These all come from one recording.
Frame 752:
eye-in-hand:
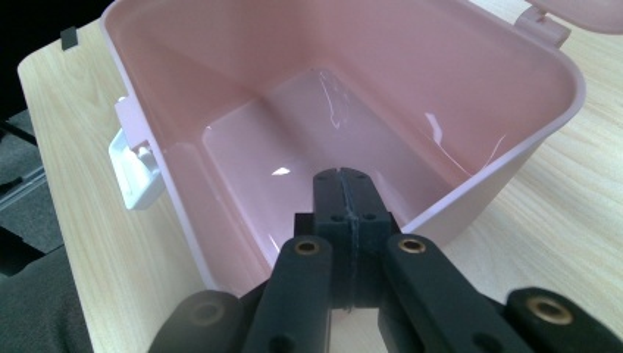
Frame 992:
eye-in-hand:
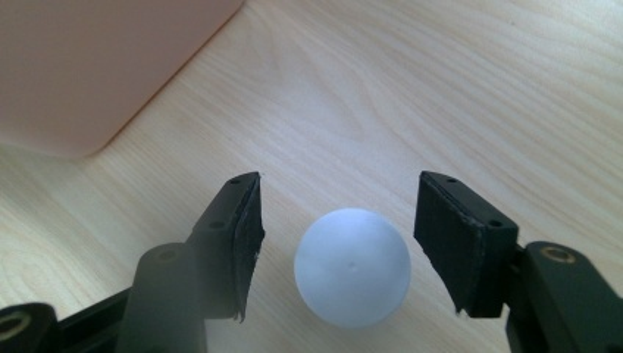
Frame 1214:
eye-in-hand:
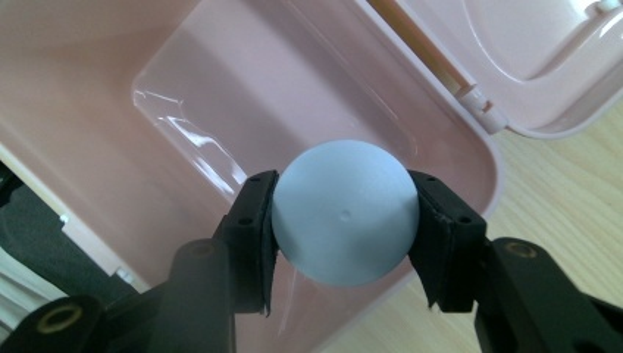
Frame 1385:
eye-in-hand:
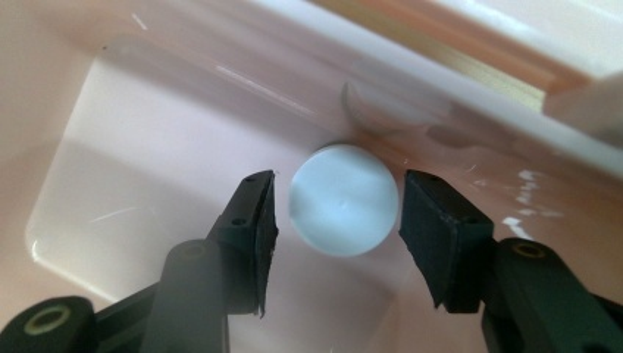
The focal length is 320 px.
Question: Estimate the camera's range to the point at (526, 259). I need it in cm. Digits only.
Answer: 6.4

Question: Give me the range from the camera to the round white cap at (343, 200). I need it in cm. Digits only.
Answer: 11.3

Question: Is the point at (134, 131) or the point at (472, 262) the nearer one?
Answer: point at (472, 262)

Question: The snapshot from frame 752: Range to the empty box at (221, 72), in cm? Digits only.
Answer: 26.3

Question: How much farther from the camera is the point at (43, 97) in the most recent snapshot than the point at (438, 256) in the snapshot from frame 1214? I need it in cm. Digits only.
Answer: 7.8

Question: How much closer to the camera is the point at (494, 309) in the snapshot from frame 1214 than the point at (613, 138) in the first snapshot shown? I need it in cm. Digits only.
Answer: 16.8

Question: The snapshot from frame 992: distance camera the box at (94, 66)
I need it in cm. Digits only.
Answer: 13.6

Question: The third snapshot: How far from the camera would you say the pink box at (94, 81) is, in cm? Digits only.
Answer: 21.8

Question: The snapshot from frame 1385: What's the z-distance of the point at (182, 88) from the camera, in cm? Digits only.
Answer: 16.6

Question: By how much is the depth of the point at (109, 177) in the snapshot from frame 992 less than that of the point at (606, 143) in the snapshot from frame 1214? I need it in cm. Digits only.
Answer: 6.6

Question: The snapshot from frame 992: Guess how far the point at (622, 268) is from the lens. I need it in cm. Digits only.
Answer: 15.9

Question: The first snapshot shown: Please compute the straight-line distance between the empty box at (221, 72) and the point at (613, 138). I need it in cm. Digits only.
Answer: 30.5

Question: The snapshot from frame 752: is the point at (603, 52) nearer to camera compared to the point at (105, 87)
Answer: Yes.

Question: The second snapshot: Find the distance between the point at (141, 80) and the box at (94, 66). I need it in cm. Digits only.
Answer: 2.7

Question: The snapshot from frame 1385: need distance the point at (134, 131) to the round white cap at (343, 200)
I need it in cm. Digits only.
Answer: 12.5

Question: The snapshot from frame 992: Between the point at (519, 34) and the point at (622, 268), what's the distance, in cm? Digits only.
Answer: 13.4

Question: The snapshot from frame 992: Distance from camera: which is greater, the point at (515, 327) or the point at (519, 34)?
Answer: point at (519, 34)

